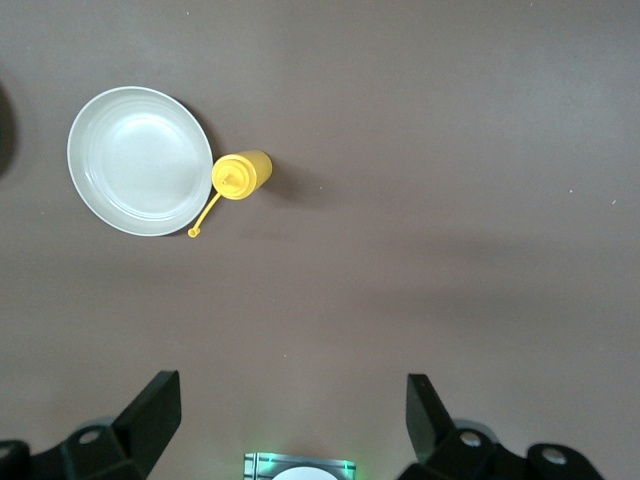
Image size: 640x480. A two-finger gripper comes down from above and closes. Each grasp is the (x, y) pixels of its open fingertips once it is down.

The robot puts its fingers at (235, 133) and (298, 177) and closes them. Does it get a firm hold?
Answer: No

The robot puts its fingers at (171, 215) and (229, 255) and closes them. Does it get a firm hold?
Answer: No

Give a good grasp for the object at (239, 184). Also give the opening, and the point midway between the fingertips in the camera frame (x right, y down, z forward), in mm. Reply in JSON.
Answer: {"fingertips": [[206, 162], [265, 195]], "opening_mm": 72, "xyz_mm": [-93, -68, 418]}

